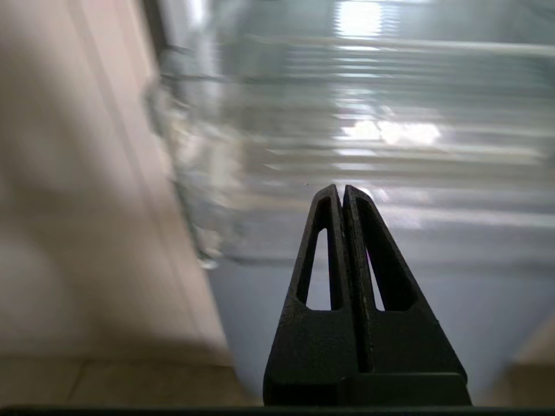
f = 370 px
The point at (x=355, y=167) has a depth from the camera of 0.452 m.
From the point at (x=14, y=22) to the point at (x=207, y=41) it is 0.214 m.
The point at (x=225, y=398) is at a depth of 0.968 m.
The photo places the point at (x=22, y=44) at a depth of 0.457 m.
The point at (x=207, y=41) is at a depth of 0.434 m.
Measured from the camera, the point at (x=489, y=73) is 0.414 m away.
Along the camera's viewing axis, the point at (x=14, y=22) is 0.440 m out.
